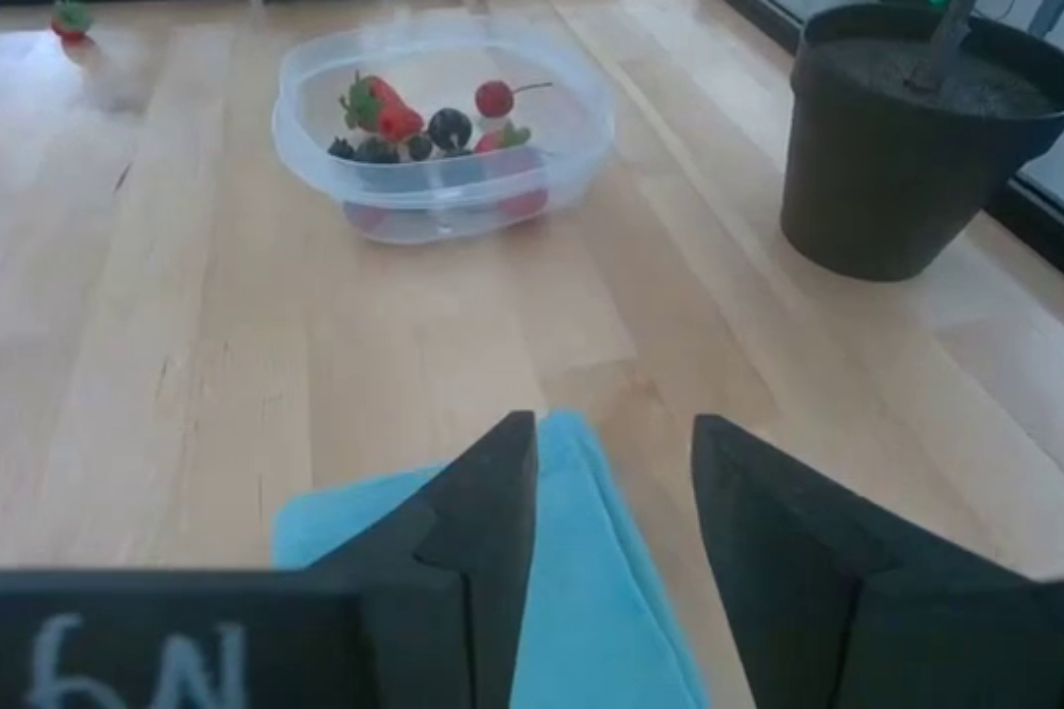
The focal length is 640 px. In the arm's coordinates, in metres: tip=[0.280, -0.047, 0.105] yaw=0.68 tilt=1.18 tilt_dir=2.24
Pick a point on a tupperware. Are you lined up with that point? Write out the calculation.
Tupperware: pixel (444, 134)
Going straight down, the gripper lands at: (585, 670)
Gap right in the picture ≈ -0.072 m
Gap up in the picture ≈ 0.281 m
Picture right, in the arm's axes = (cos(yaw), sin(yaw)) = (cos(0.68), sin(0.68)) = (0.778, 0.629)
Picture up, in the arm's axes = (-sin(yaw), cos(yaw)) = (-0.629, 0.778)
Move = gap right × picture right + gap up × picture up = -0.072 × (0.778, 0.629) + 0.281 × (-0.629, 0.778) = (-0.233, 0.173) m
Goal = tip + move = (0.280, -0.047) + (-0.233, 0.173) = (0.047, 0.126) m
Distance to move = √((-0.233)² + 0.173²) = 0.290 m
Lined up (within 0.02 m)? 0.290 ≥ 0.02, so no
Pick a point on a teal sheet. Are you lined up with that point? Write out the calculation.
Teal sheet: pixel (586, 591)
Going straight down, the gripper lands at: (585, 670)
Gap right in the picture ≈ 0.001 m
Gap up in the picture ≈ 0.021 m
Picture right, in the arm's axes = (cos(yaw), sin(yaw)) = (cos(0.68), sin(0.68)) = (0.778, 0.629)
Picture up, in the arm's axes = (-sin(yaw), cos(yaw)) = (-0.629, 0.778)
Move = gap right × picture right + gap up × picture up = 0.001 × (0.778, 0.629) + 0.021 × (-0.629, 0.778) = (-0.012, 0.017) m
Goal = tip + move = (0.280, -0.047) + (-0.012, 0.017) = (0.268, -0.030) m
Distance to move = √((-0.012)² + 0.017²) = 0.021 m
Lined up (within 0.02 m)? 0.021 ≥ 0.02, so no
